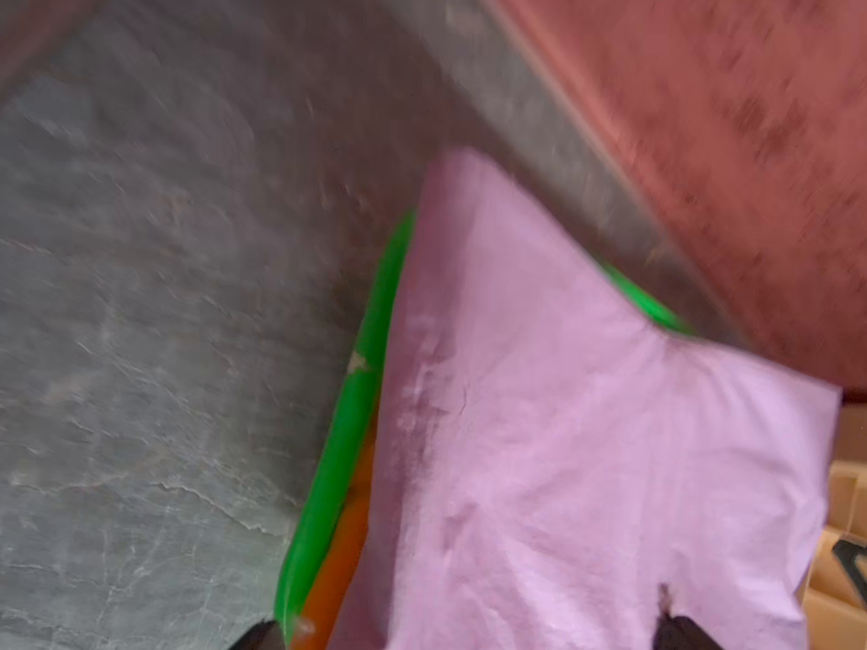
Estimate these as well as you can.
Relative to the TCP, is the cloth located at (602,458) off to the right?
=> yes
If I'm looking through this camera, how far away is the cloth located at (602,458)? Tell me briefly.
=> Around 241 mm.
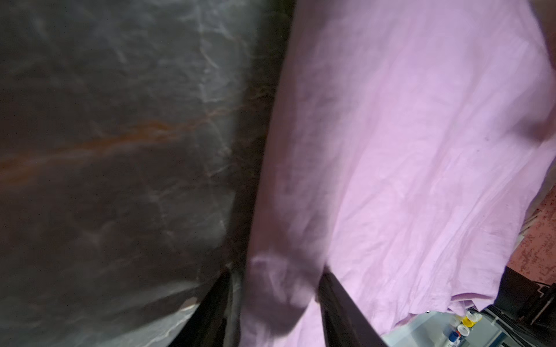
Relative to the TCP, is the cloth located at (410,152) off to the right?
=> yes
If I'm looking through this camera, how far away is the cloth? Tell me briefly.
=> Around 82 mm.
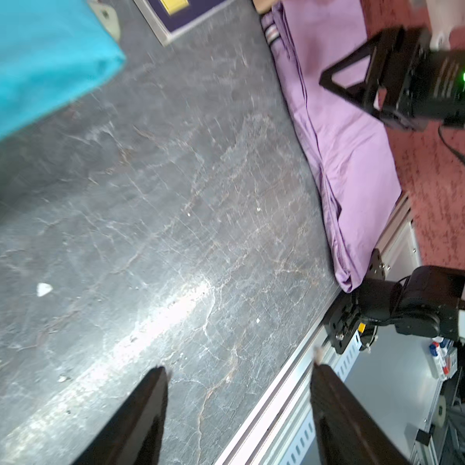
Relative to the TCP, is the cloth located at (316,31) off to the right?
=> yes
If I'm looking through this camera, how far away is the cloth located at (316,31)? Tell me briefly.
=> Around 352 mm.
